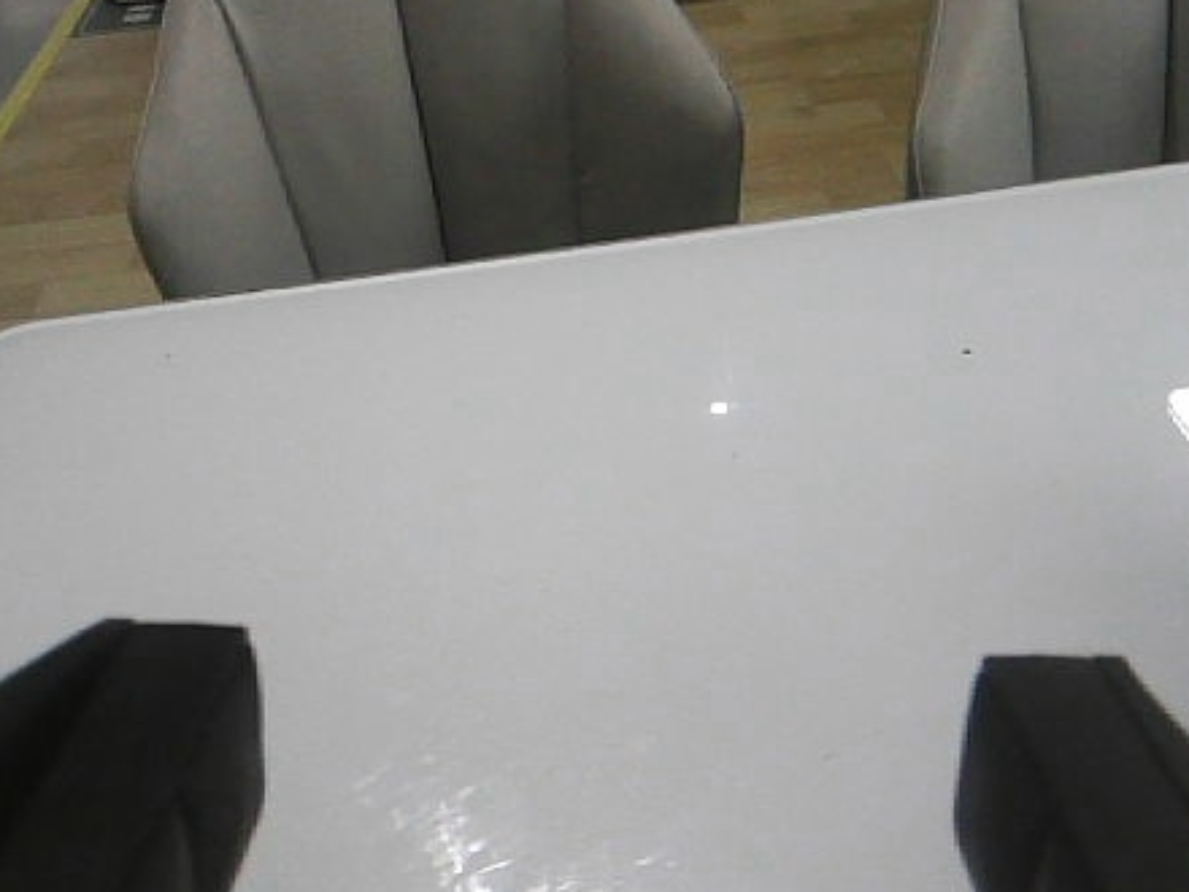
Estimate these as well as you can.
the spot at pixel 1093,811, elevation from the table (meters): 0.379
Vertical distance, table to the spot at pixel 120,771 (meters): 0.386
